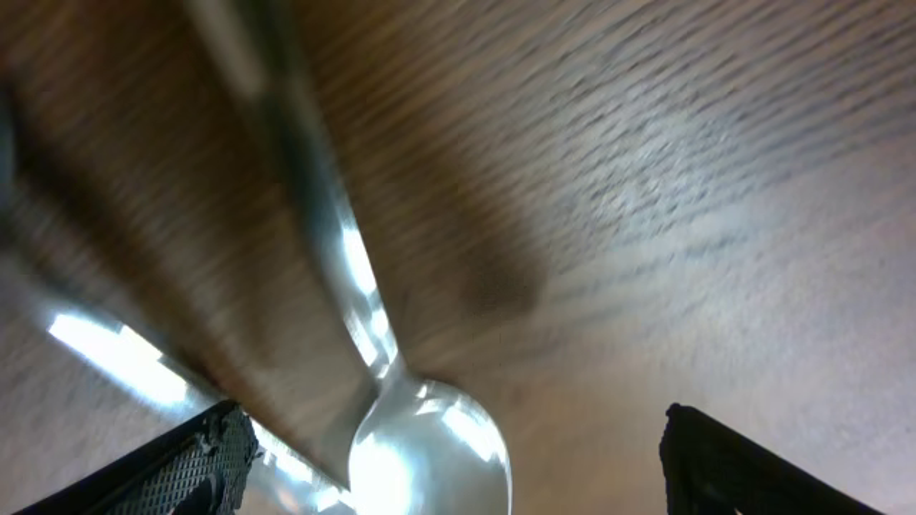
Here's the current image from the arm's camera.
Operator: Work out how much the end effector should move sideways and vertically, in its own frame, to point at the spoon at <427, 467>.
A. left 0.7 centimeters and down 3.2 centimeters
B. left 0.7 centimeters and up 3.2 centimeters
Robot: A. left 0.7 centimeters and down 3.2 centimeters
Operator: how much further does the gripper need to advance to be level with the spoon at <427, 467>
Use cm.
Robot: 1.8 centimeters
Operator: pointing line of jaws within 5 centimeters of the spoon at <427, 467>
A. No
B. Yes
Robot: B. Yes
